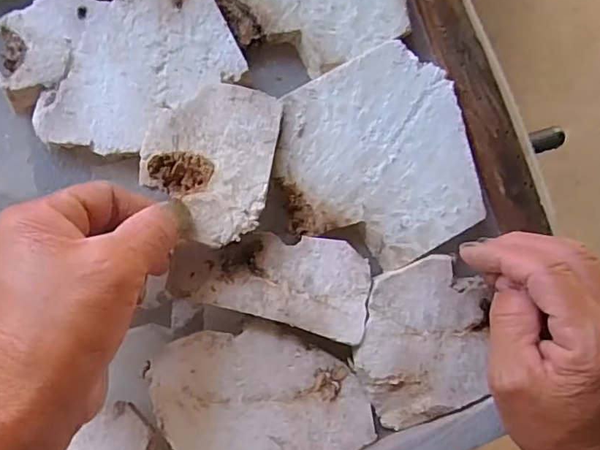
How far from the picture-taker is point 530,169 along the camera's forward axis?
29.4cm

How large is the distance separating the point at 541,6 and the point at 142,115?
1282mm

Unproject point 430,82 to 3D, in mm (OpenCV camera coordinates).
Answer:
(71, -77, 289)

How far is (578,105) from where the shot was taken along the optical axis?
1.27 meters

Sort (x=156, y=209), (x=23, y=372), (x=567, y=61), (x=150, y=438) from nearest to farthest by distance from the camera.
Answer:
(x=23, y=372)
(x=156, y=209)
(x=150, y=438)
(x=567, y=61)

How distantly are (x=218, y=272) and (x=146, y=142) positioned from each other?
0.08 m

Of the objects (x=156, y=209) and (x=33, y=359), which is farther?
(x=156, y=209)

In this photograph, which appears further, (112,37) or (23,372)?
(112,37)

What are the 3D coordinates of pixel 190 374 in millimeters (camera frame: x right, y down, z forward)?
(-57, 77, 273)

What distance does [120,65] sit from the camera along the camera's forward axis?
28.1 cm

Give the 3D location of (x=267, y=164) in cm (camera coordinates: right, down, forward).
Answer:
(-1.7, -3.1, 27.5)

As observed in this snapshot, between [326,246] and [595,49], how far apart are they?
1302mm

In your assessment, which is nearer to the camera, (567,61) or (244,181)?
(244,181)

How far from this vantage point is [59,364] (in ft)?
0.62

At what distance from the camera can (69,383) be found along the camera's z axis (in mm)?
194

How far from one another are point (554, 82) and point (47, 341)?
1.36 m

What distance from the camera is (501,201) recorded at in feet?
0.97

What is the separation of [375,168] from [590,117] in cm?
118.7

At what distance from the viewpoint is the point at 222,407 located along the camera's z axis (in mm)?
274

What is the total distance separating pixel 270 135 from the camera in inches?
10.99

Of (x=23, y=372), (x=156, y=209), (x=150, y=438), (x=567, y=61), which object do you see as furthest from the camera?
(x=567, y=61)

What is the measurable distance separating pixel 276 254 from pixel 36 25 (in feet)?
0.56

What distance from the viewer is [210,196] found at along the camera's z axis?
266 millimetres
